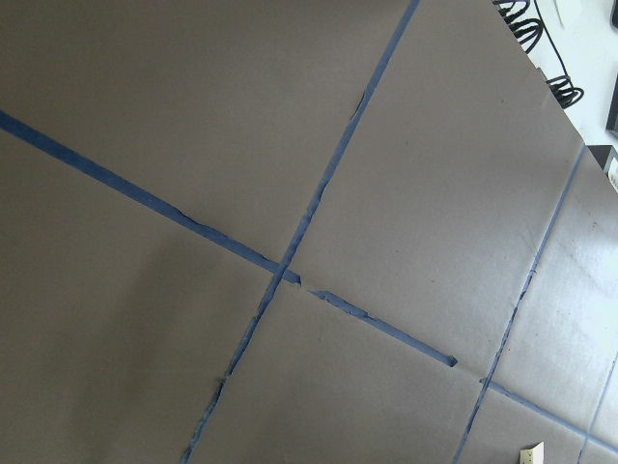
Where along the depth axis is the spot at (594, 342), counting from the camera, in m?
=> 0.812 m
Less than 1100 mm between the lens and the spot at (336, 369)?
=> yes
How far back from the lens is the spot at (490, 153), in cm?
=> 56.7 cm
